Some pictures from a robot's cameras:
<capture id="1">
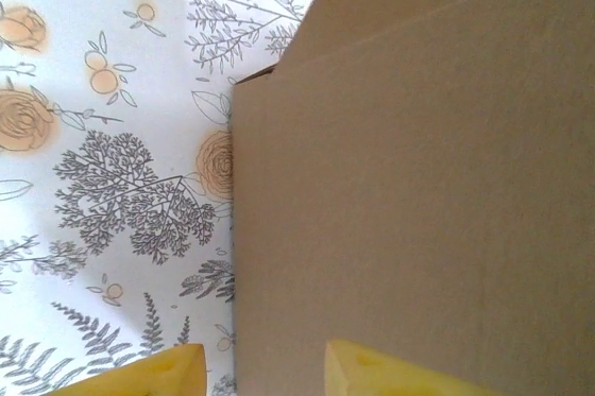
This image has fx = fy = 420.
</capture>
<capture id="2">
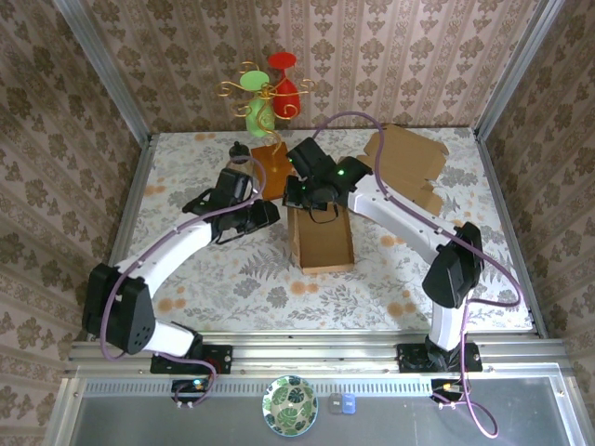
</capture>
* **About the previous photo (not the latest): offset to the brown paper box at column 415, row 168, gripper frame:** 1.5 inches to the right, 1.4 inches up, 1.3 inches forward
